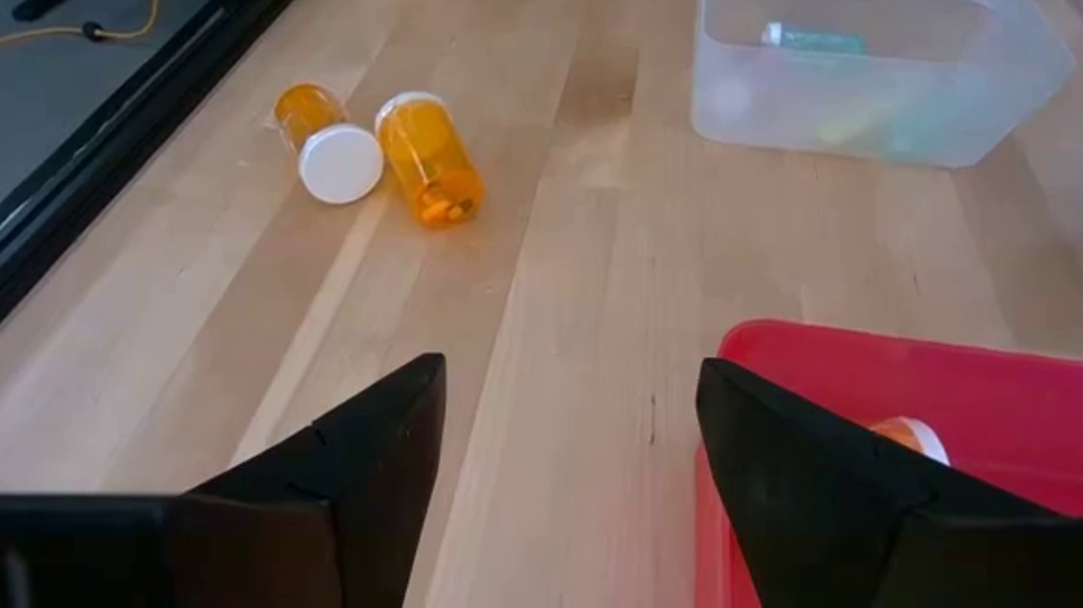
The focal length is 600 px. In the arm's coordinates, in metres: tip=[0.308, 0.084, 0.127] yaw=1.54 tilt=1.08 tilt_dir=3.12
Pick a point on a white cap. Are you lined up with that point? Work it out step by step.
White cap: pixel (341, 159)
Where the gripper would land if lowered vertically: (555, 595)
Gap right in the image ≈ -0.109 m
Gap up in the image ≈ 0.204 m
Image right, in the arm's axes = (cos(yaw), sin(yaw)) = (cos(1.54), sin(1.54)) = (0.031, 1.000)
Image up, in the arm's axes = (-sin(yaw), cos(yaw)) = (-1.000, 0.031)
Move = gap right * image right + gap up * image up = -0.109 * (0.031, 1.000) + 0.204 * (-1.000, 0.031) = (-0.207, -0.103) m
New position = tip + move = (0.308, 0.084) + (-0.207, -0.103) = (0.101, -0.019) m
Distance to move = sqrt((-0.207)^2 + (-0.103)^2) = 0.231 m
Lined up (within 0.02 m)? 0.231 >= 0.02, so no
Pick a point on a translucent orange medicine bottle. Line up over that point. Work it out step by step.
Translucent orange medicine bottle: pixel (419, 139)
Where the gripper would land if lowered vertically: (555, 595)
Gap right in the image ≈ -0.066 m
Gap up in the image ≈ 0.210 m
Image right, in the arm's axes = (cos(yaw), sin(yaw)) = (cos(1.54), sin(1.54)) = (0.031, 1.000)
Image up, in the arm's axes = (-sin(yaw), cos(yaw)) = (-1.000, 0.031)
Move = gap right * image right + gap up * image up = -0.066 * (0.031, 1.000) + 0.210 * (-1.000, 0.031) = (-0.212, -0.059) m
New position = tip + move = (0.308, 0.084) + (-0.212, -0.059) = (0.096, 0.025) m
Distance to move = sqrt((-0.212)^2 + (-0.059)^2) = 0.220 m
Lined up already (within 0.02 m)? 0.220 >= 0.02, so no
